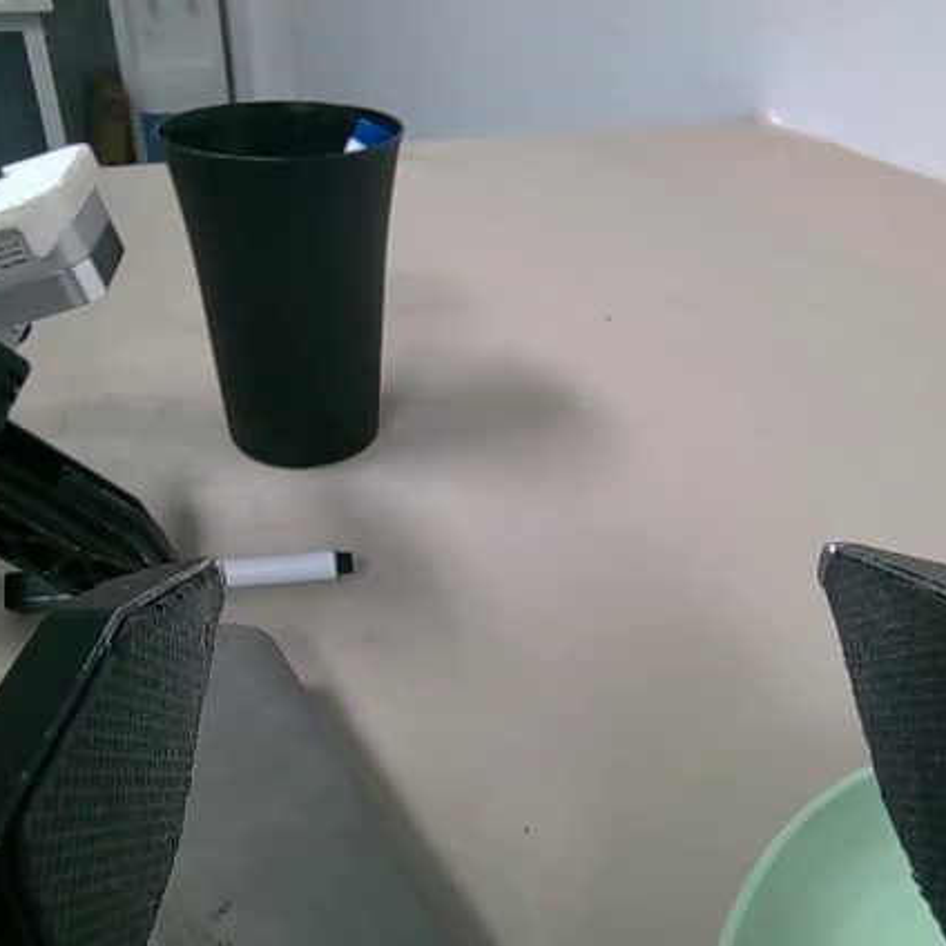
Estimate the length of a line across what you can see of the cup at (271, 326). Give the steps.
Physical span ≈ 13.4 cm
Edge pixels: (265, 462), (282, 101)
Span in pixels = √((282 - 265)² + (462 - 101)²) = 361 px
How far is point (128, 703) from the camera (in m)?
0.074
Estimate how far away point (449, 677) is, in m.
0.248
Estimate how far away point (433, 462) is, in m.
0.340
